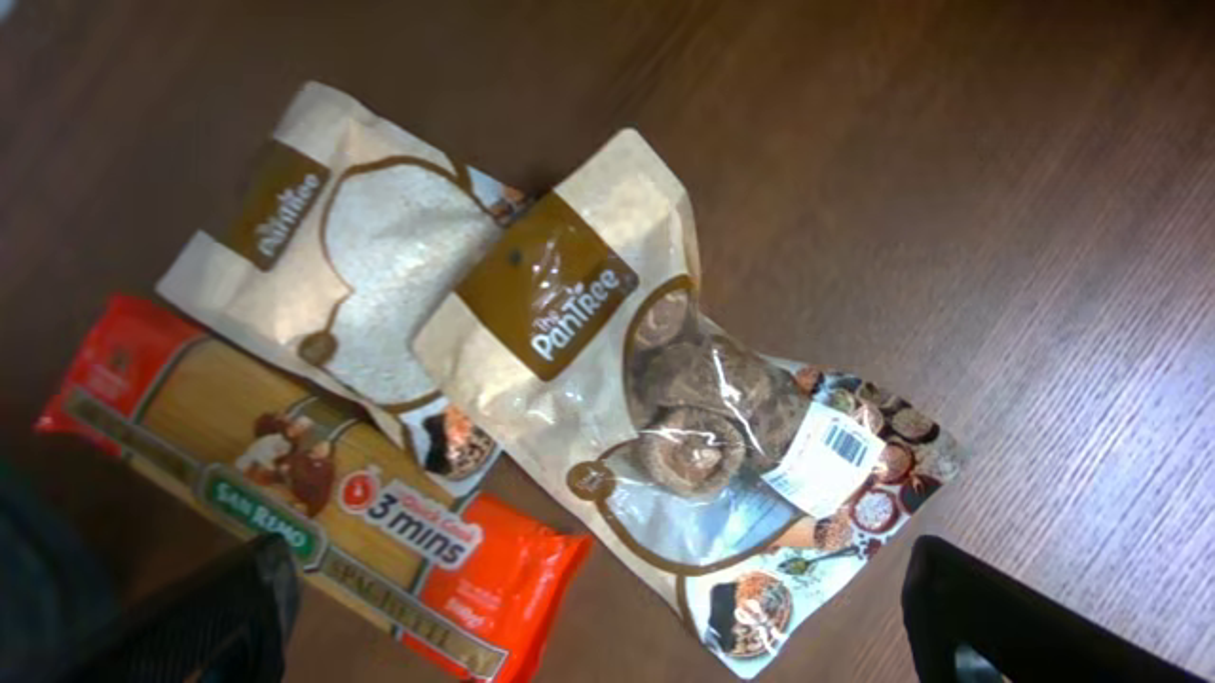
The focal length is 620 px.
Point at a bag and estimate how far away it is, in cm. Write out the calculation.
Pixel: (735, 461)
Endpoints: (508, 232), (857, 570)
Apparent span = √((857 − 508)² + (570 − 232)²) = 486 px
True span ≈ 22.6 cm
Distance from the camera = focal length × true span ÷ apparent span = 620 × 22.6 ÷ 486 = 28.8 cm
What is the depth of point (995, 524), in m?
0.29
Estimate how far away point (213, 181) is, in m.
0.38
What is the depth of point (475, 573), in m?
0.29
